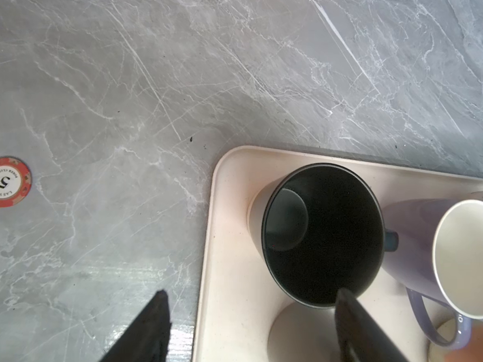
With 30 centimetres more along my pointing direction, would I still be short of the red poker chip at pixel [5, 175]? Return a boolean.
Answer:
false
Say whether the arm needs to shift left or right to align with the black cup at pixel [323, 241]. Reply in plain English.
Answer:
Aligning the TCP with the black cup at pixel [323, 241] requires a shift to the right.
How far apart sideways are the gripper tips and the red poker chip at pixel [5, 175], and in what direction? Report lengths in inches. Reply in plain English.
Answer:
Centering the tool tip on the red poker chip at pixel [5, 175] calls for a sideways translation of 8.4 inches to the left.
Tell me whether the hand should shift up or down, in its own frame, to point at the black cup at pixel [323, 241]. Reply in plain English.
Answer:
In the gripper frame, pointing straight at the black cup at pixel [323, 241] requires the gripper to move down.
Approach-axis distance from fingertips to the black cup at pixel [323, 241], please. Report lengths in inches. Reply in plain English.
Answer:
Ignoring sideways offset, the black cup at pixel [323, 241] is ahead of the fingertips along the gripper's axis by 4.9 inches.
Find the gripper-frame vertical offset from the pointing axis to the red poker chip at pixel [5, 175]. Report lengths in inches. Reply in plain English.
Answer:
The gripper's vertical error to the red poker chip at pixel [5, 175], expressed in its own frame, is 1.4 inches down.
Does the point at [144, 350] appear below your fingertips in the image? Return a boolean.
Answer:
True.
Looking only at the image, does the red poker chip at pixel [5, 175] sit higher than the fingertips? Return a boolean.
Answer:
True.
